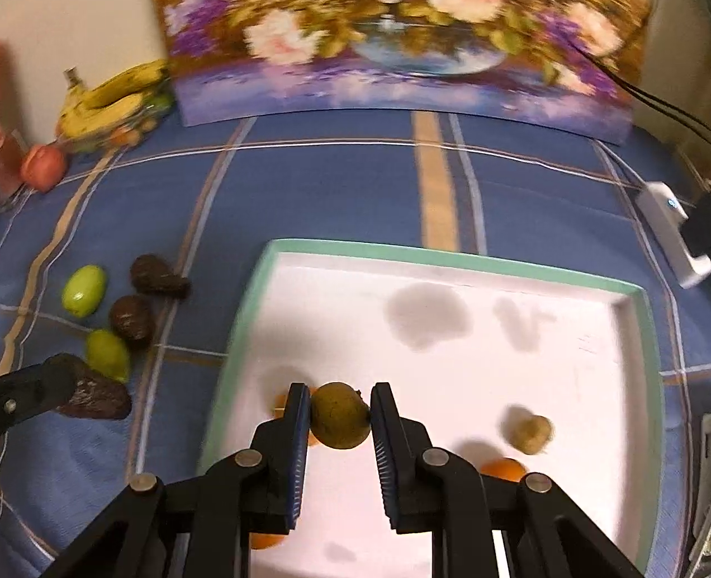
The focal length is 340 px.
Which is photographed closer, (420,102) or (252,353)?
(252,353)

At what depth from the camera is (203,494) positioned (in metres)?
0.059

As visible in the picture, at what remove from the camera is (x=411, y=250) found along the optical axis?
0.735ft

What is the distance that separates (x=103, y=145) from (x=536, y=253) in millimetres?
564

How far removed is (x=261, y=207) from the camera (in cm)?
28.5

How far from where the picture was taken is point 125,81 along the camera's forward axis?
319 mm

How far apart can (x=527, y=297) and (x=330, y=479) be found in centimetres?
18.4

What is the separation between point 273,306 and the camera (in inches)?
9.33

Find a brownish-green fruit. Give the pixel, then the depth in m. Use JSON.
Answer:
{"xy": [339, 416], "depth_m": 0.116}

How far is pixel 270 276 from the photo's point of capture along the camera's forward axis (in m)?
0.236

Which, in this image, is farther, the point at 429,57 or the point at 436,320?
the point at 429,57

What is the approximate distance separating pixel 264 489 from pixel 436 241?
0.725 feet

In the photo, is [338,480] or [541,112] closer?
[338,480]

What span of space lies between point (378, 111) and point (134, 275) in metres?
0.304

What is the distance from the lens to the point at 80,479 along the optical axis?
0.172 metres

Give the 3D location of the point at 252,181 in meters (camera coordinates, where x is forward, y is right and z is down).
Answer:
(0.303, -0.096, -0.102)

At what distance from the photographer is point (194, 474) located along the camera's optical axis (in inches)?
7.17

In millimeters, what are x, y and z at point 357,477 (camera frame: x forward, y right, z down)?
(179, 2, 110)
